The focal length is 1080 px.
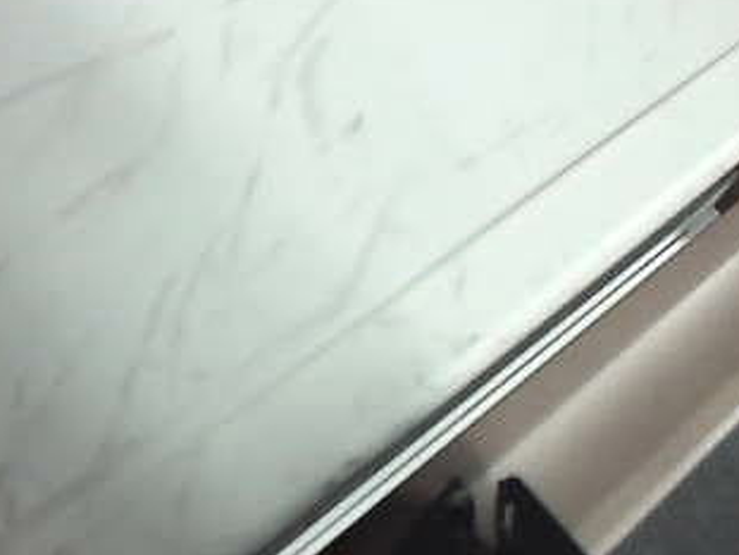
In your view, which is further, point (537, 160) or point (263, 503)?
point (537, 160)

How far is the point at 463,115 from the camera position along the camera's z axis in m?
0.134

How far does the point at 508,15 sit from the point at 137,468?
7.4 cm

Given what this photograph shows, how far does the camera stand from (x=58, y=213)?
0.394ft

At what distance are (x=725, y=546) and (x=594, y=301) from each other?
0.230 m

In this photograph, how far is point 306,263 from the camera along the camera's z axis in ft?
0.404

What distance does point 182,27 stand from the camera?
131 mm

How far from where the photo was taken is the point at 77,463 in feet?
0.365

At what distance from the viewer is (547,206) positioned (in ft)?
0.431

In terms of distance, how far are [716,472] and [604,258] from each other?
0.238 m

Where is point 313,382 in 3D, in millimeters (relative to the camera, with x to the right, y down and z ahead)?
(-6, 11, 118)

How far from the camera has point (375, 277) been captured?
4.88 inches

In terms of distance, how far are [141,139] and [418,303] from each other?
0.036 meters

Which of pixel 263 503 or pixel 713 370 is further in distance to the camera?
pixel 713 370

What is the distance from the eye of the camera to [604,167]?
13.5 centimetres

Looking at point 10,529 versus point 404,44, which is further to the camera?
point 404,44

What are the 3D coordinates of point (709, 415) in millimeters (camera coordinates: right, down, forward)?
(44, 18, 138)

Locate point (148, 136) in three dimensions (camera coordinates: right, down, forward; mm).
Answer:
(-25, -16, 125)

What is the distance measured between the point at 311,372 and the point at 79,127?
0.038m

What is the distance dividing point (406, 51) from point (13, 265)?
0.053m

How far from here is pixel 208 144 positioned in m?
0.126
